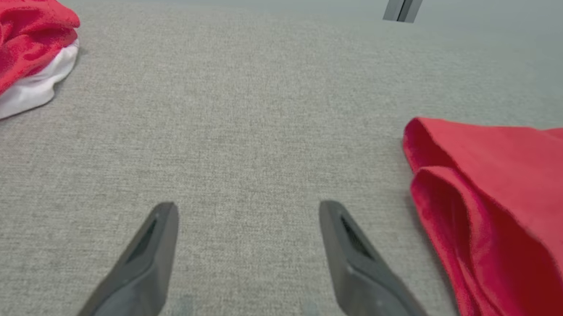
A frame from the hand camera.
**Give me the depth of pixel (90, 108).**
Measured from the camera, pixel (90, 108) is 7.8in away.

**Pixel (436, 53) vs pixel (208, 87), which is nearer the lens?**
For pixel (436, 53) versus pixel (208, 87), closer to the camera is pixel (208, 87).

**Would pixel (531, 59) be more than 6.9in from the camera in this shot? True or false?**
True.

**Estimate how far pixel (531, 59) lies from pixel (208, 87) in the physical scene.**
The vector from pixel (208, 87) to pixel (531, 59) has a length of 12.3in.

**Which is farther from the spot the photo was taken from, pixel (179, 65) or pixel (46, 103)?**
Of pixel (179, 65) and pixel (46, 103), the one with the larger depth is pixel (179, 65).

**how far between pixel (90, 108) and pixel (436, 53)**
The 3D distance between pixel (90, 108) and pixel (436, 53) comes to 11.1in.

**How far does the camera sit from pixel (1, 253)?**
Pixel (1, 253) sits 5.1in from the camera.

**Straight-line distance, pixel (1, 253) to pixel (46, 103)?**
The real-world distance between pixel (1, 253) and pixel (46, 103) is approximately 3.9in.

